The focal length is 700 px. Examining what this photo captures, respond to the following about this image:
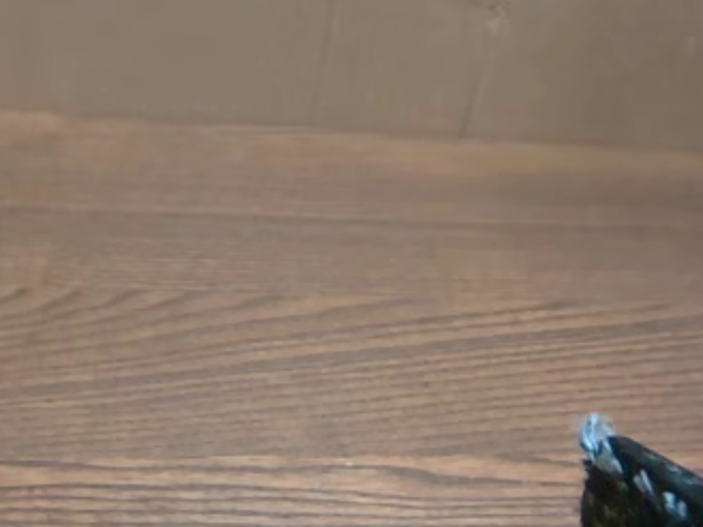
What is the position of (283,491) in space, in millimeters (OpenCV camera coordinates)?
(-29, 96, 298)

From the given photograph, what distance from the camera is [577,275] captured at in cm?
49.2

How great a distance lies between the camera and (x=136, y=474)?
0.289 m

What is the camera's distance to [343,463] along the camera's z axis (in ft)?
1.041

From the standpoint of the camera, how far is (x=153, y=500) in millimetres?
280

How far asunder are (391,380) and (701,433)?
0.519 ft

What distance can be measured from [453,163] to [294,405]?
1.091 ft

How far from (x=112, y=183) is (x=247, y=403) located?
0.228 meters

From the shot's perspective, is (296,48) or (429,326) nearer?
(429,326)

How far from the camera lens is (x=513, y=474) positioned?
334 millimetres

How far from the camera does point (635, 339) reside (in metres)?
0.441

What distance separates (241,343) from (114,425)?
0.084 meters

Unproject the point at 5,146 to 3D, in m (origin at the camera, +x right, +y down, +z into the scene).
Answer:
(-0.266, -0.089, 0.501)

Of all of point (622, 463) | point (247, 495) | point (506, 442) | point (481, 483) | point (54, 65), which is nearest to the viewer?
point (622, 463)

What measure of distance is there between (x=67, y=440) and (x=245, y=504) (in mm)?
83

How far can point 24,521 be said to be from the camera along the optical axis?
0.851ft

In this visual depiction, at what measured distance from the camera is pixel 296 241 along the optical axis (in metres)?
0.464

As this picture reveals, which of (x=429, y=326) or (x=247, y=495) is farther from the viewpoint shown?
(x=429, y=326)

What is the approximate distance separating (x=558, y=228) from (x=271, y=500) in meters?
0.336

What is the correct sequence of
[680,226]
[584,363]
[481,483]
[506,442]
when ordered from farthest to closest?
[680,226] > [584,363] > [506,442] > [481,483]

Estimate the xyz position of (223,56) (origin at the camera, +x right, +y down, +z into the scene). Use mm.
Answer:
(-109, -177, 579)

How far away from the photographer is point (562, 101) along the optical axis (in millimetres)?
677

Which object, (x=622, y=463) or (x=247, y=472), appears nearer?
(x=622, y=463)
